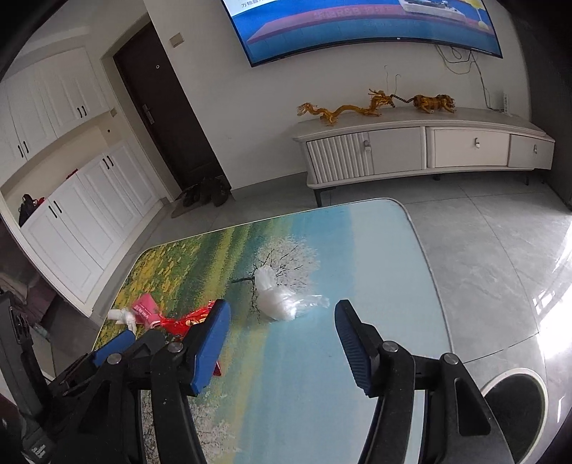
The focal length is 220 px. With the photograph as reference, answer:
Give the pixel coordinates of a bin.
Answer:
(515, 410)

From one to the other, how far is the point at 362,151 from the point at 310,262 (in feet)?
2.758

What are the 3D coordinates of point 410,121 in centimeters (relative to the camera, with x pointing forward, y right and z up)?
(73.0, 56.8, 56.5)

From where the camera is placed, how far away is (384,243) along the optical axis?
255 millimetres

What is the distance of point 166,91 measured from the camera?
4.834 feet

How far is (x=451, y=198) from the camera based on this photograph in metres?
0.865

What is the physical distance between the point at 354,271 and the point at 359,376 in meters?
0.183

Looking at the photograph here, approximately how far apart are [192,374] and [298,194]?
1.310 meters

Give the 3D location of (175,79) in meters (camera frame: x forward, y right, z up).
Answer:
(1.379, -0.976, 1.551)

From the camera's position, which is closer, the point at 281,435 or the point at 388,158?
the point at 281,435

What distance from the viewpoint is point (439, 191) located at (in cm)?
92.8

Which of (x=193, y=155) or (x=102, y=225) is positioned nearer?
(x=102, y=225)

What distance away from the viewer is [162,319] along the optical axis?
273 mm

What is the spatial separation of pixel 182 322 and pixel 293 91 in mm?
1193

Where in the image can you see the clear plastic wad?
(277,298)

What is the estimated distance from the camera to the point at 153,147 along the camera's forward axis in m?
1.869

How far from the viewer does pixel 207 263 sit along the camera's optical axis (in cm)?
34.8

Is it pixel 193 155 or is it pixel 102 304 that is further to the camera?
pixel 193 155

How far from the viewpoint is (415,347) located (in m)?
0.159
